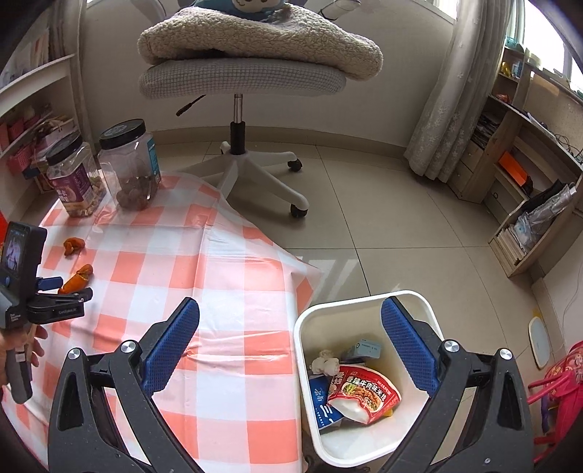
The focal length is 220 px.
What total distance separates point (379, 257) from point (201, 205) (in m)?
0.586

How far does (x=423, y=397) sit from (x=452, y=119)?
1.227m

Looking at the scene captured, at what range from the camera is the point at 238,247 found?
338mm

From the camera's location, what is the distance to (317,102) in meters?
1.048

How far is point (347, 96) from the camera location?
1.024m

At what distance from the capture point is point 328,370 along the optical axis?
15.23 inches

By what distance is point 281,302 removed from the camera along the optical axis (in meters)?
0.289

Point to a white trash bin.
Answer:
[302, 328]

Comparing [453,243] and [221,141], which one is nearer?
[453,243]

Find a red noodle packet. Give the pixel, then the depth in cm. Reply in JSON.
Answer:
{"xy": [364, 393], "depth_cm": 33.1}

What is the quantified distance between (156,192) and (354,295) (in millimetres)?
568

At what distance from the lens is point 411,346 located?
0.075m

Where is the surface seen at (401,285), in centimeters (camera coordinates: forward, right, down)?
(65.4, 35.5, 15.4)

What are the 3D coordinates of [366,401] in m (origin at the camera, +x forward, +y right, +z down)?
(0.320, 0.139, 0.306)

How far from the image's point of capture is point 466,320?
1.892 ft

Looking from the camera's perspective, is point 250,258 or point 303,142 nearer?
point 250,258

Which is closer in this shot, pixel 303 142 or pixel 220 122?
pixel 220 122

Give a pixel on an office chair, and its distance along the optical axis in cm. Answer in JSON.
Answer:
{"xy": [248, 80], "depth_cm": 34.0}

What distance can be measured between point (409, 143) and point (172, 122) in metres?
1.392

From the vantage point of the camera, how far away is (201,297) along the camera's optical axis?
27.3 centimetres
